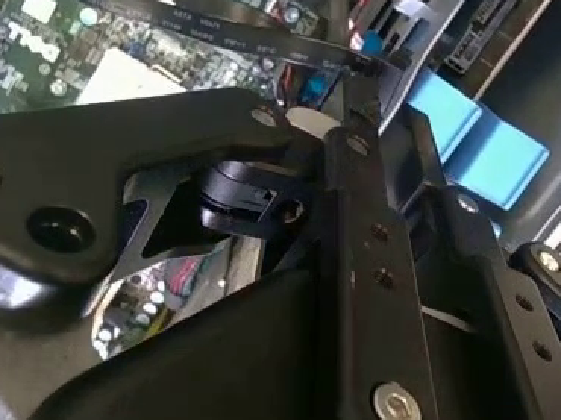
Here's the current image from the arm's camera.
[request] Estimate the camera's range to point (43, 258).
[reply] Approximately 6.8 cm
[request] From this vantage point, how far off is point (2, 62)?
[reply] Approximately 31.8 cm
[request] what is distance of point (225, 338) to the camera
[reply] Approximately 7.4 cm
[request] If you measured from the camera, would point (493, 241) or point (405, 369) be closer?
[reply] Point (405, 369)
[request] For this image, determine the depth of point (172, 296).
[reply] Approximately 29.4 cm
